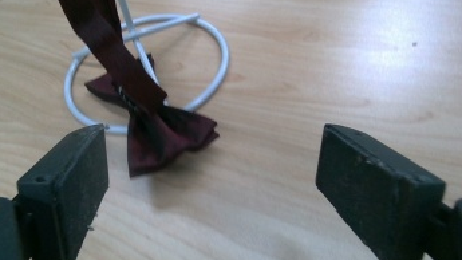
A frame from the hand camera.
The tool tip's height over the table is 6 cm.
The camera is 15 cm above the table.
